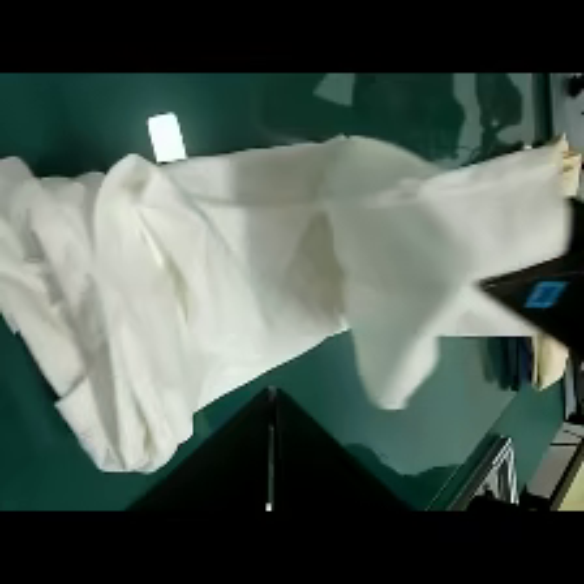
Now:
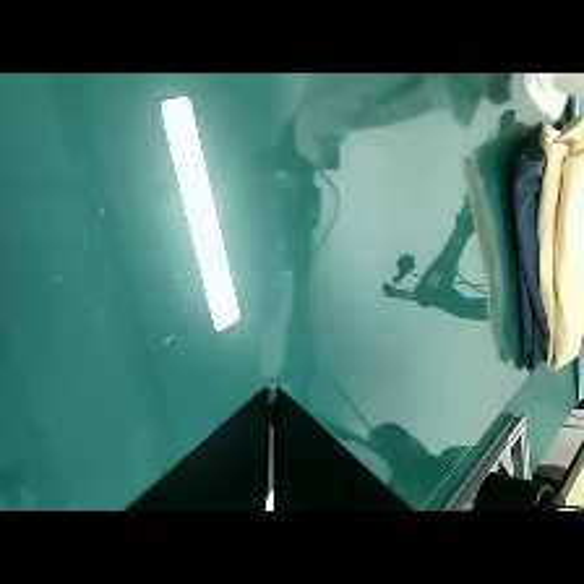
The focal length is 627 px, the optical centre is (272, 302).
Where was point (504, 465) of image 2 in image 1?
[490, 488]
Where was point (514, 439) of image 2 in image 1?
[500, 461]
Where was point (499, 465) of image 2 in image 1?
[485, 488]
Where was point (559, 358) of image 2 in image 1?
[543, 379]
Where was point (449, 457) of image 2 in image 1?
[433, 482]
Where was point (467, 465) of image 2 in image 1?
[453, 489]
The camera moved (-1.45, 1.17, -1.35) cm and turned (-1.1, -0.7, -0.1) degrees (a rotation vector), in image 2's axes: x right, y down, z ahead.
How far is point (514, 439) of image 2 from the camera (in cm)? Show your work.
In image 1: (500, 461)
Lens distortion: small
With the camera's turn undone = (500, 461) rotated by (1.1, 0.7, 0.1) degrees = (507, 449)
Shift in y = 449 - 439 = 10 px
Pixels from centre = 449 - 302 = 147 px
Depth = (focal length * move down - pixels from centre * move ahead) / shift = (627 * 1.17 - 147 * (-1.35)) / 10 = (733.59 - (-198.45)) / 10 = 932.04 / 10 = 93.2 cm
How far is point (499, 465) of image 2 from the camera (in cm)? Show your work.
In image 1: (485, 488)
Lens distortion: small
With the camera's turn undone = (485, 488) rotated by (1.1, 0.7, 0.1) degrees = (492, 476)
Shift in y = 476 - 465 = 11 px
Pixels from centre = 476 - 302 = 174 px
Depth = (focal length * move down - pixels from centre * move ahead) / shift = (627 * 1.17 - 174 * (-1.35)) / 11 = (733.59 - (-234.9)) / 11 = 968.49 / 11 = 88.0 cm
